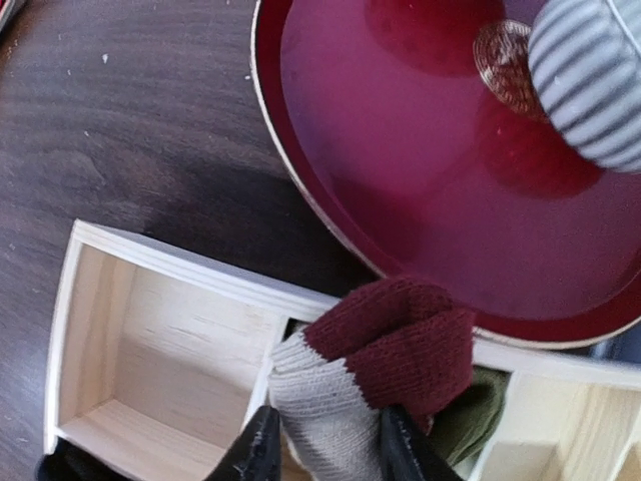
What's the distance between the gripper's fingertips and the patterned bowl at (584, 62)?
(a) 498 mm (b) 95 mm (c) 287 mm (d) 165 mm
d
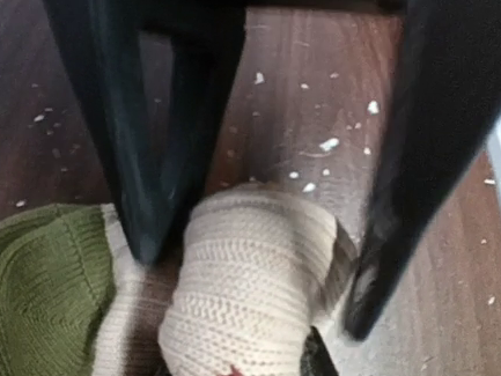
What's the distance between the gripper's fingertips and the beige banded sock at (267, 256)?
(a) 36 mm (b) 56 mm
a
